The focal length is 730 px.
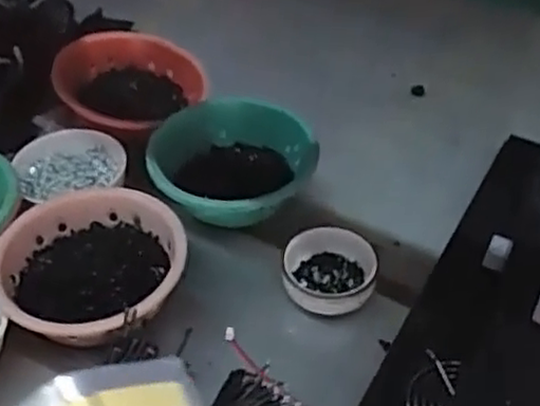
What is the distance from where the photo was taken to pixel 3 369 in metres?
0.66

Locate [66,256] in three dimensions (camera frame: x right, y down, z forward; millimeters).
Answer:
(-207, 54, 754)

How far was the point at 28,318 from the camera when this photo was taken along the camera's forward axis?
2.187 feet

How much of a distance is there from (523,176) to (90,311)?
1.635ft

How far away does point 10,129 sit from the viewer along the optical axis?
34.60 inches

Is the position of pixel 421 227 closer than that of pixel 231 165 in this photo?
No

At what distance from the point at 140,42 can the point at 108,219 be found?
298 millimetres

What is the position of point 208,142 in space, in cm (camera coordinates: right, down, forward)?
(-7.6, -7.5, 90.8)

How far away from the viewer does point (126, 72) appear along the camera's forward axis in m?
1.01

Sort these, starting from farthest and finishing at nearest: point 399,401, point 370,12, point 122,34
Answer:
1. point 370,12
2. point 122,34
3. point 399,401

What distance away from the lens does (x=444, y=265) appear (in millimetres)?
743

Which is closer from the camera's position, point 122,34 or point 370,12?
point 122,34

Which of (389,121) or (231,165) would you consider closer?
(231,165)

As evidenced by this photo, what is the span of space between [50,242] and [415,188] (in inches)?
20.64

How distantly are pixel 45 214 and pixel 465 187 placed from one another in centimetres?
56.5

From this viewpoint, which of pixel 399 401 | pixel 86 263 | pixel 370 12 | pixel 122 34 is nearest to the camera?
pixel 399 401

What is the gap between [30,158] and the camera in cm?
86.8

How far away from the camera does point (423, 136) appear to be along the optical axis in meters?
1.03

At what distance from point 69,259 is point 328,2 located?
57.2 cm

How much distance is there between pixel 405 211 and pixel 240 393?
522mm

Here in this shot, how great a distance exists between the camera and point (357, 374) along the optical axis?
0.67 meters

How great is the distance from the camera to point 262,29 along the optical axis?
1.21 metres

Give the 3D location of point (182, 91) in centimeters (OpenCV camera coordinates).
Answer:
(-11.3, -14.4, 94.9)
